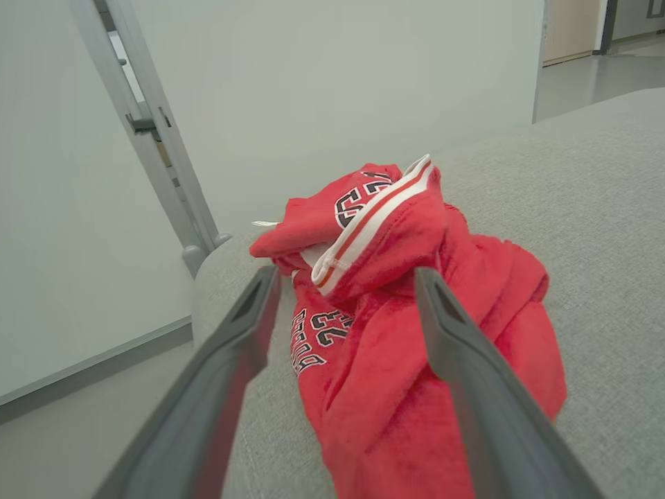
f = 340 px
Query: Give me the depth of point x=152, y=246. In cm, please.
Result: 67.6 cm or so.
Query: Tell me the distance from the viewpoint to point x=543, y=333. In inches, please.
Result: Its depth is about 7.5 in.
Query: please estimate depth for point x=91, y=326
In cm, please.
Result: Approximately 68.5 cm.
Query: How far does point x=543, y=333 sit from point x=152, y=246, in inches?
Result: I get 27.0 in.
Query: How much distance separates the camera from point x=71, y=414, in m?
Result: That's 0.682 m.
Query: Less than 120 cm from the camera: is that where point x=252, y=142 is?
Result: yes
